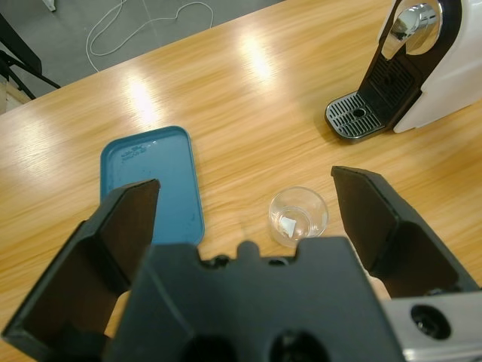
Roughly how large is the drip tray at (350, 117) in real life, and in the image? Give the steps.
Physical size ≈ 8.2 cm
Edges: (337, 100), (365, 137)
Size in pixels = √((365 - 337)² + (137 - 100)²) = 46 px
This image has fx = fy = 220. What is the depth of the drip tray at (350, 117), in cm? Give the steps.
Depth = focal length · physical size / size in pixels = 220 · 8.2 / 46 = 39.2 cm
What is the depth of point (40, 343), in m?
0.05
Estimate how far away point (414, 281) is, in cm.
7.3
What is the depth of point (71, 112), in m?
0.47
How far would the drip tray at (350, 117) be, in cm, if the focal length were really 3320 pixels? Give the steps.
Depth = focal length · physical size / size in pixels = 3320 · 8.2 / 46 = 591.8 cm
